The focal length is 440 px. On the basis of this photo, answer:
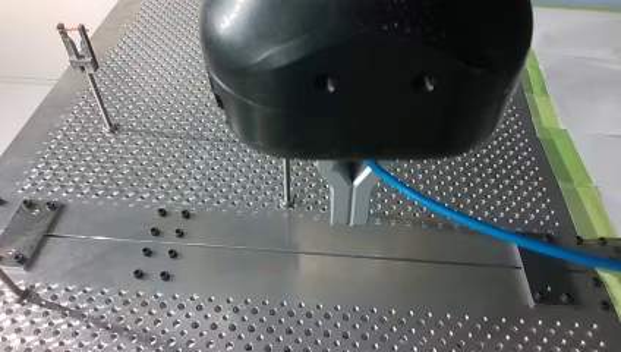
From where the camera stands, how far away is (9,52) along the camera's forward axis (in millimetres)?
1789

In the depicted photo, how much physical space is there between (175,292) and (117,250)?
0.097 metres

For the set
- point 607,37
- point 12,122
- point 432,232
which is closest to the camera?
point 432,232

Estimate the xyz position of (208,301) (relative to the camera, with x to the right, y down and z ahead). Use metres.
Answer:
(-0.116, 0.127, 0.492)

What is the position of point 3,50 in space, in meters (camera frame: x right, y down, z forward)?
(-1.245, -0.542, 1.783)

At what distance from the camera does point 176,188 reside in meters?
0.604

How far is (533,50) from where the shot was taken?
871 millimetres

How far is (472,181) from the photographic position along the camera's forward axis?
0.628 meters

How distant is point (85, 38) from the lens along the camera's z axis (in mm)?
569

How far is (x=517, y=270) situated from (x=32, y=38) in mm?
1917

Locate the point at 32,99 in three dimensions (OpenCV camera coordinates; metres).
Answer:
(-1.156, -0.357, 1.837)

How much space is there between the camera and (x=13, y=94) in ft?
6.081

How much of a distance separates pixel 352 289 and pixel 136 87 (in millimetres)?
507

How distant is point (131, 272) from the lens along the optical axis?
0.515 metres

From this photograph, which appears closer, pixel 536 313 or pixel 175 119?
pixel 536 313

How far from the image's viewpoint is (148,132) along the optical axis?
0.678 m

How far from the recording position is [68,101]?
72.2 centimetres

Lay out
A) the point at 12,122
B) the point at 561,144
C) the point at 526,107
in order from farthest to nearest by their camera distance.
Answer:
the point at 12,122 > the point at 526,107 > the point at 561,144

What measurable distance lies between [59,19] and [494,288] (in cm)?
178.9

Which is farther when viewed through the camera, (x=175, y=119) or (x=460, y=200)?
(x=175, y=119)

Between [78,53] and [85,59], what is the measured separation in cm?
1.4

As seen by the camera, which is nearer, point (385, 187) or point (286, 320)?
point (286, 320)

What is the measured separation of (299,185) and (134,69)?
0.399 meters
